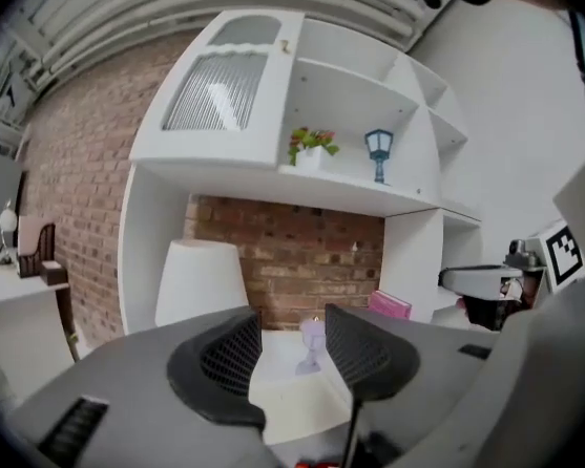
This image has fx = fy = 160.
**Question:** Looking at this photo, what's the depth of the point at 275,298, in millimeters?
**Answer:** 567 millimeters.

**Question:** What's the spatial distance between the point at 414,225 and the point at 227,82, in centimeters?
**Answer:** 60.1 centimeters.

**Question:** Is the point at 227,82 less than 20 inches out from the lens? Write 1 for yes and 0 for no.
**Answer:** 1

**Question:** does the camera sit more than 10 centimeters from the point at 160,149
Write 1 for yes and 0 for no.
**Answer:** 1

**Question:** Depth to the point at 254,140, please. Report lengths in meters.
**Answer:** 0.236 meters.

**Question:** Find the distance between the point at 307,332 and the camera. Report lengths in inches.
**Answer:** 14.8 inches.

